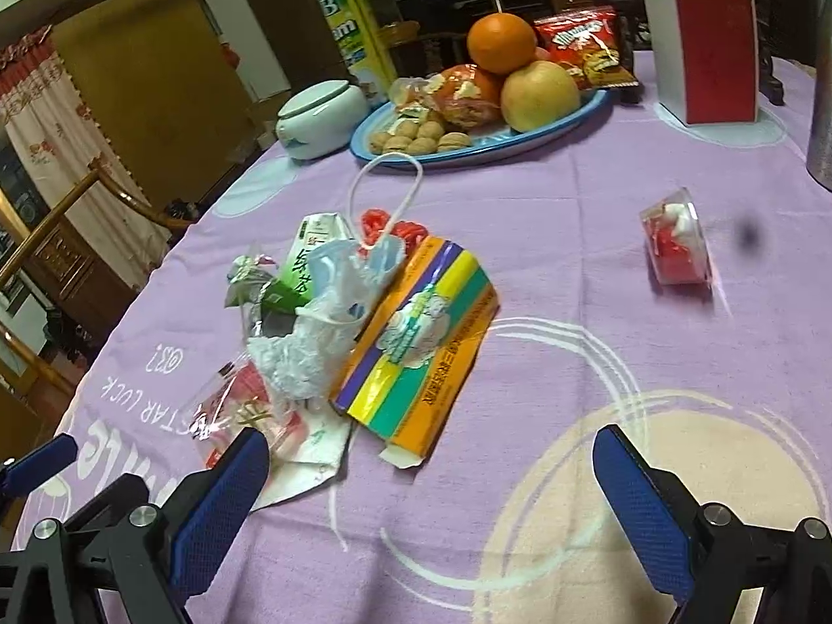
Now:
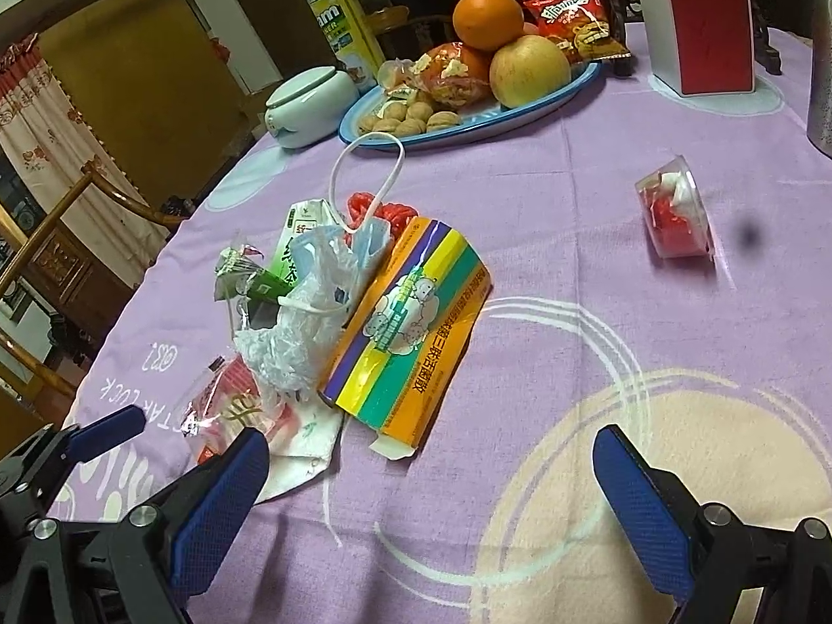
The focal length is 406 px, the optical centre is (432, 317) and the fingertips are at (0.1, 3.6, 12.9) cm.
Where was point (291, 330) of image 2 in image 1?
[307, 340]
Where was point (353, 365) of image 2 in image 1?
[365, 376]
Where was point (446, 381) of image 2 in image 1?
[454, 395]
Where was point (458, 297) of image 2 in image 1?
[467, 315]
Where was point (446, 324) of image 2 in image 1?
[455, 341]
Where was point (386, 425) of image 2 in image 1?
[395, 435]
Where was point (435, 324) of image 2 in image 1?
[445, 340]
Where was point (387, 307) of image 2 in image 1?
[401, 322]
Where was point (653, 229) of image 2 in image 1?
[655, 257]
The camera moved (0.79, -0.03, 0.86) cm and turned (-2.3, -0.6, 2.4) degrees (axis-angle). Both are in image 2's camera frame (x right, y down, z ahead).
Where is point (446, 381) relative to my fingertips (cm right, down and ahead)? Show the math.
Same point in image 1: (454, 395)
Lens distortion: small
With the camera's turn undone = (454, 395) rotated by (2.3, 0.6, -2.4) degrees = (461, 377)
Parallax in x = 461 − 446 = 15 px
Pixels from centre = 461 − 432 = 29 px
Depth = (focal length × move right − pixels from centre × move ahead) / parallax = (406 × 0.79 − 29 × 0.86) / 15 = (320.74 − 24.94) / 15 = 295.8 / 15 = 19.7 cm
Right of the camera = (x − centre x) × depth / focal length = (446 − 432) × 19.7 / 406 = 0.7 cm
Down from the camera = (y − centre y) × depth / focal length = (381 − 317) × 19.7 / 406 = 3.1 cm
From the fingertips = (right, down, depth) − fingertips = (0.7, 3.1, 19.7) − (0.1, 3.6, 12.9) = (0.6, -0.5, 6.8) cm
Would closing now pinch that exact spot? no
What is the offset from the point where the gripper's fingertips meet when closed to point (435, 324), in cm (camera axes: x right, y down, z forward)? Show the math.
Same point in image 1: (445, 340)
Lens distortion: small
With the camera's turn undone = (445, 340) rotated by (2.3, 0.6, -2.4) degrees = (450, 323)
Parallax in x = 450 − 435 = 15 px
Pixels from centre = 450 − 432 = 18 px
Depth = (focal length × move right − pixels from centre × move ahead) / parallax = (406 × 0.79 − 18 × 0.86) / 15 = (320.74 − 15.48) / 15 = 305.26 / 15 = 20.4 cm
Right of the camera = (x − centre x) × depth / focal length = (435 − 432) × 20.4 / 406 = 0.2 cm
Down from the camera = (y − centre y) × depth / focal length = (324 − 317) × 20.4 / 406 = 0.4 cm
From the fingertips = (right, down, depth) − fingertips = (0.2, 0.4, 20.4) − (0.1, 3.6, 12.9) = (0.1, -3.2, 7.5) cm
Would closing now pinch that exact spot? no
